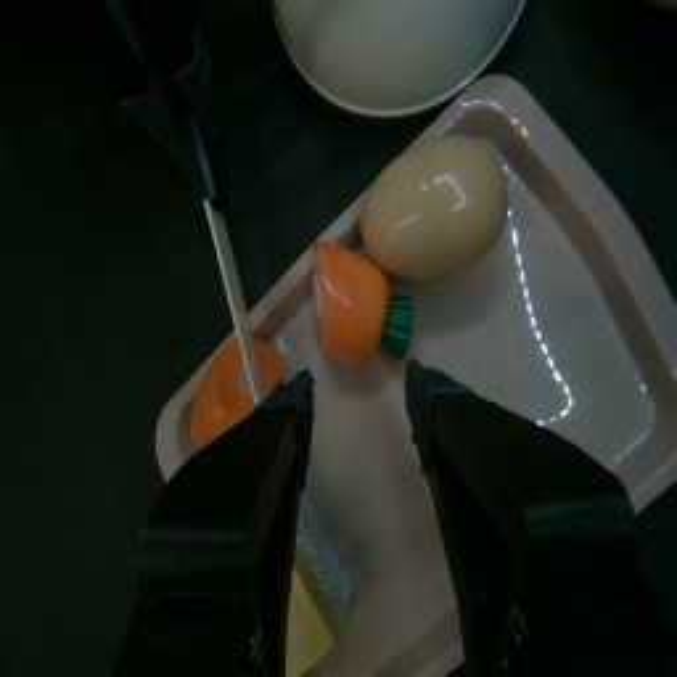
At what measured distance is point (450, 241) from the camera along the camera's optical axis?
153 millimetres

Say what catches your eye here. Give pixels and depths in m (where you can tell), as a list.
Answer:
- tray (606, 308): 0.169 m
- white bowl (400, 40)
- egg (437, 207): 0.151 m

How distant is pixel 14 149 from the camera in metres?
0.242

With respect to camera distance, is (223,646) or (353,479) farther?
(353,479)

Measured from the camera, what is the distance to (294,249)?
0.662 feet

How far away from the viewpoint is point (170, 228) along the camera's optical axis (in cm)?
21.6

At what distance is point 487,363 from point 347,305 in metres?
0.065

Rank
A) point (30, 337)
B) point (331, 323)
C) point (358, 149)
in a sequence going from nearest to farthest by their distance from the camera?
point (331, 323) < point (358, 149) < point (30, 337)

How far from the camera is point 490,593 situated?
0.101m

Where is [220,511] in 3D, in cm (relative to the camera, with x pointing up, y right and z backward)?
(-2.4, -2.2, -7.4)

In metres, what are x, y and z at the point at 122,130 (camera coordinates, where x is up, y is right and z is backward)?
(0.085, -0.121, -0.227)

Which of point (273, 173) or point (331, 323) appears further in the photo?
point (273, 173)

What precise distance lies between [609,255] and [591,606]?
13.0cm

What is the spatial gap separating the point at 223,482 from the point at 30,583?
209 millimetres

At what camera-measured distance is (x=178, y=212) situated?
21.6 centimetres

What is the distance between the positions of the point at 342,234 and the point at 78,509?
0.174m

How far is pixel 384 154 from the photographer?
196 mm

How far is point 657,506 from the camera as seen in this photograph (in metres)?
0.161
